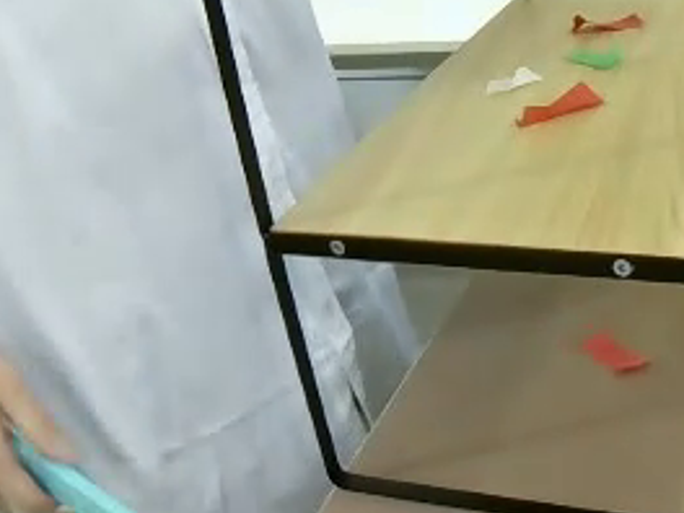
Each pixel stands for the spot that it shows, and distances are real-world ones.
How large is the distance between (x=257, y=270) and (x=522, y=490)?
0.929 ft

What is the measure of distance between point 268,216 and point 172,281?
0.717 feet

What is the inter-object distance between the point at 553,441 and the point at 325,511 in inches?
5.17

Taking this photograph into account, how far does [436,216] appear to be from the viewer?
16.20 inches

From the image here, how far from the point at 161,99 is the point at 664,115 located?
1.058 feet

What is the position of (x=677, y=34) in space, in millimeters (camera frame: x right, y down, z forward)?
(211, -144, 564)

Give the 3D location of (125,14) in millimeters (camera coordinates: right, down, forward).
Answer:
(-142, -152, 581)

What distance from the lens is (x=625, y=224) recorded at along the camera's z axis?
0.374m

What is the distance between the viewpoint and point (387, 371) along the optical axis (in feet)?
2.646

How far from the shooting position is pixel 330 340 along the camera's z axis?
72.4cm

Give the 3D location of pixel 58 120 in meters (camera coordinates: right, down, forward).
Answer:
(-0.177, -0.082, 0.561)

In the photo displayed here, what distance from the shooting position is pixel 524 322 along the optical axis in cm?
61.2

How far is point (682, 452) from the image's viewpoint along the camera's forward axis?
0.472 meters

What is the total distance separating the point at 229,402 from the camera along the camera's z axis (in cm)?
68.2

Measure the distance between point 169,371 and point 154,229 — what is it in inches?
3.89

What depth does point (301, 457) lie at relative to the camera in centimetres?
74.0

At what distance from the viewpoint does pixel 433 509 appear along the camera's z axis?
0.483 meters
